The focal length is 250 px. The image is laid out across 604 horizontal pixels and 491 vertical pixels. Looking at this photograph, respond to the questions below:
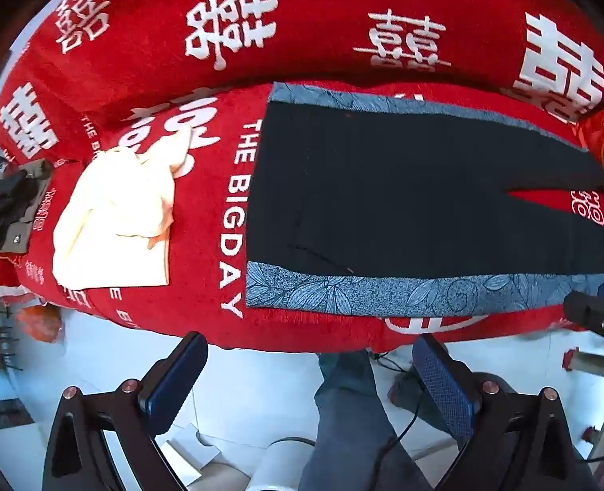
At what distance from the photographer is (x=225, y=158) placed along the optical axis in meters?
0.388

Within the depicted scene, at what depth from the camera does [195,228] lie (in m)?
0.360

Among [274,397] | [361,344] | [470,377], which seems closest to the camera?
[470,377]

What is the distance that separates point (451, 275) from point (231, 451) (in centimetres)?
100.3

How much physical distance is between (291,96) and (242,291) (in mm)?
327

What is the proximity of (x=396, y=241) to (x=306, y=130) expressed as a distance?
21.8 centimetres

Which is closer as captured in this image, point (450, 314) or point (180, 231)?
point (450, 314)

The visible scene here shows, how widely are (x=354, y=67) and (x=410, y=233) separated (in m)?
0.358

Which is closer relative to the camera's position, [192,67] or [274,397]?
[192,67]

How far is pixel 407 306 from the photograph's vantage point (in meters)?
0.288

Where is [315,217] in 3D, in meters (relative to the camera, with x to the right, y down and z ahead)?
(0.017, -0.037, 0.321)

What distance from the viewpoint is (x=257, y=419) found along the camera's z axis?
0.720 m

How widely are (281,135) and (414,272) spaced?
278 mm

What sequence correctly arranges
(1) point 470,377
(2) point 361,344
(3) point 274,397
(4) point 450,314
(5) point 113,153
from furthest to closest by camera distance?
1. (3) point 274,397
2. (5) point 113,153
3. (2) point 361,344
4. (4) point 450,314
5. (1) point 470,377

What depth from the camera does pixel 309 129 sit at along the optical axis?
0.362 meters

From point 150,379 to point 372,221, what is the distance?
29.6 cm

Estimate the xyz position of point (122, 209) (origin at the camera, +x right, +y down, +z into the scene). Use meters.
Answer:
(-0.336, -0.073, 0.372)

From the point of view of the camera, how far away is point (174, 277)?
35.4 centimetres

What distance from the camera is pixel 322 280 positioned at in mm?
306

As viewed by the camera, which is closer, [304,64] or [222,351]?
[304,64]

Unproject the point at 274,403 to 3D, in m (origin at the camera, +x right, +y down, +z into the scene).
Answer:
(-0.099, 0.547, 0.729)

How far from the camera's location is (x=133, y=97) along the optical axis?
0.429 meters

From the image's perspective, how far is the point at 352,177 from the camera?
0.333 m
